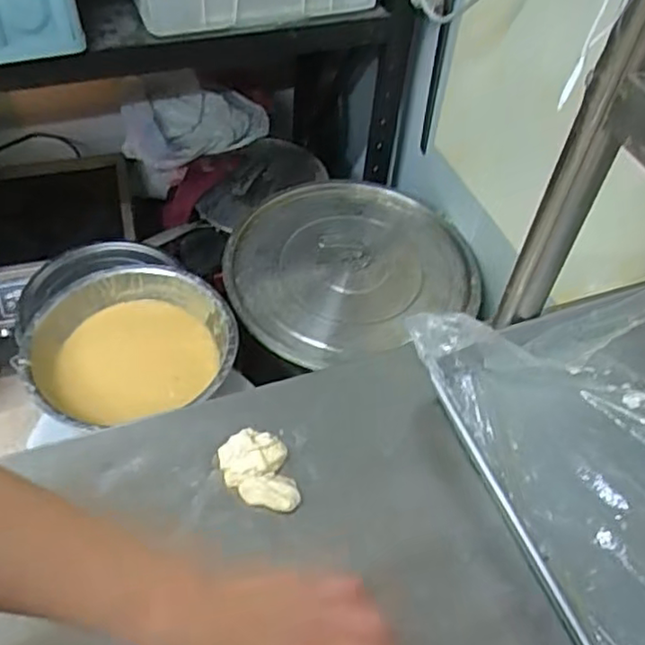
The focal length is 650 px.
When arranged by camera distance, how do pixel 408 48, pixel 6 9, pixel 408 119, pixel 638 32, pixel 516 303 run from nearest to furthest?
pixel 638 32 < pixel 516 303 < pixel 6 9 < pixel 408 48 < pixel 408 119

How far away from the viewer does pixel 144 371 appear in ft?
3.573

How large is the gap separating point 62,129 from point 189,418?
142.2 centimetres

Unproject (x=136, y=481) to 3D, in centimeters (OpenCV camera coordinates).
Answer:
(-15.4, 13.2, 54.2)

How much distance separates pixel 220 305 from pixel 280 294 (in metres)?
0.157

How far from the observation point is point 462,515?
1.756 ft

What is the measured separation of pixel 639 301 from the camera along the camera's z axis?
2.118 ft

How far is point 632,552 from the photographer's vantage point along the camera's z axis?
0.523 m

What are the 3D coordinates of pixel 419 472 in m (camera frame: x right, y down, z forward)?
(0.082, 0.128, 0.557)

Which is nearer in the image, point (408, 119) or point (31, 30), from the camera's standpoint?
point (31, 30)

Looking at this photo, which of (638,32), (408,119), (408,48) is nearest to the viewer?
(638,32)

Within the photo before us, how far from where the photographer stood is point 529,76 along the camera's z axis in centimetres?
107.5

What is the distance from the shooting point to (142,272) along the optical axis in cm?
114.1

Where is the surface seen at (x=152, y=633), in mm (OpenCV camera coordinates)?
(-97, 177, 370)

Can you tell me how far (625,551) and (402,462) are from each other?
18.9cm

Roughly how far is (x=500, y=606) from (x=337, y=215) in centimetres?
94.2

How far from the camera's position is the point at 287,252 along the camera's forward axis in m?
1.253

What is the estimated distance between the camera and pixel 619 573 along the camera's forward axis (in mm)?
514

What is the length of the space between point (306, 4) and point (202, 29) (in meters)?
0.178

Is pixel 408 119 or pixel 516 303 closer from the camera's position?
pixel 516 303

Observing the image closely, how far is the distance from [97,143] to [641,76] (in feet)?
5.397

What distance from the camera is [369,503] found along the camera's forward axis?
54.7 centimetres

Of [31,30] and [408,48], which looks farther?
[408,48]
